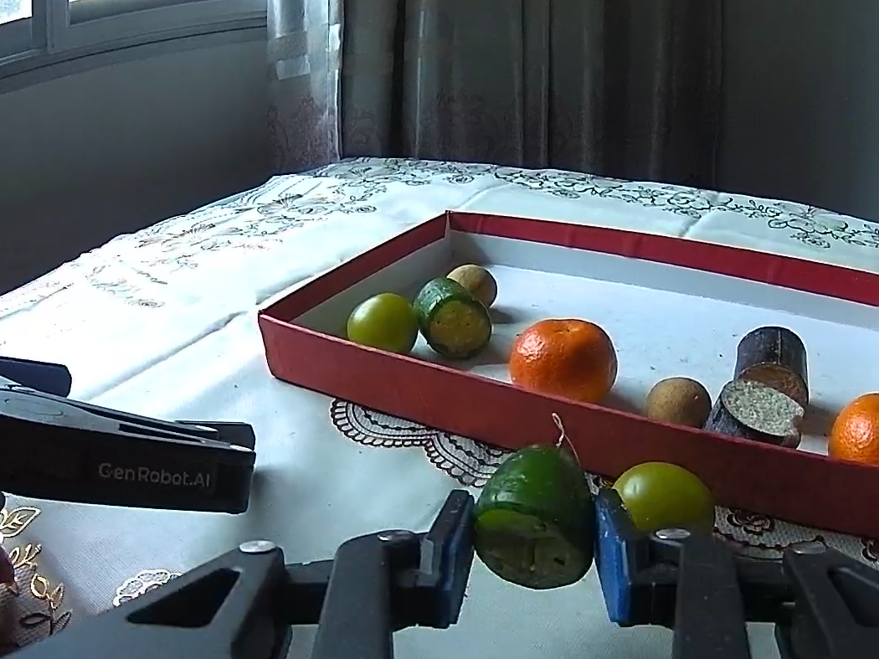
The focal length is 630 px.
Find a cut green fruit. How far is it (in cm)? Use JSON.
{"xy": [536, 510], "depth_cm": 12.2}
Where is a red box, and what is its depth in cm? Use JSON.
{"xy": [856, 314], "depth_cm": 33.7}
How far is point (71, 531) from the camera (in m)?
0.18
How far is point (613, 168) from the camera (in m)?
1.20
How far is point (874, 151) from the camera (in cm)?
101.7
